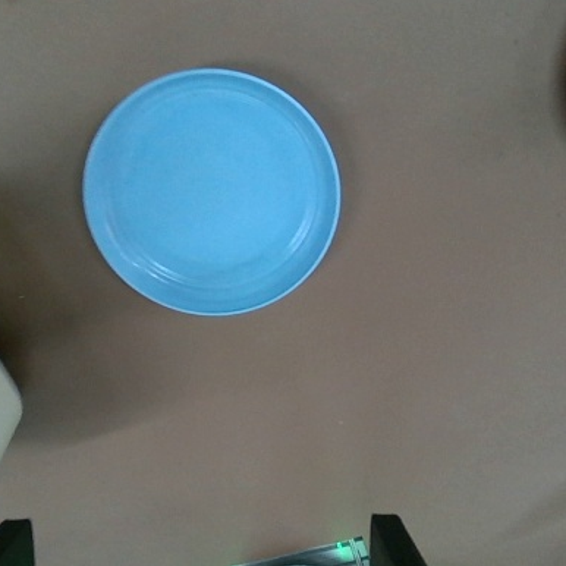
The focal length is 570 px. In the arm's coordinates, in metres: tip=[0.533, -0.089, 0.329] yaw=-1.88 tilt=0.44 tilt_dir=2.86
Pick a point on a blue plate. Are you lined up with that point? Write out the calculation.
Blue plate: at (213, 197)
Going straight down, the gripper lands at: (220, 181)
Gap right in the image ≈ -0.006 m
Gap up in the image ≈ -0.013 m
Image right, in the arm's axes = (cos(yaw), sin(yaw)) = (cos(-1.88), sin(-1.88)) = (-0.304, -0.953)
Image up, in the arm's axes = (-sin(yaw), cos(yaw)) = (0.953, -0.304)
Move = gap right × image right + gap up × image up = -0.006 × (-0.304, -0.953) + (-0.013) × (0.953, -0.304) = (-0.011, 0.010) m
Goal = tip + move = (0.533, -0.089) + (-0.011, 0.010) = (0.522, -0.079) m
Length of the move = √((-0.011)² + 0.010²) = 0.015 m
Lined up (within 0.02 m)? 0.015 < 0.02, so yes
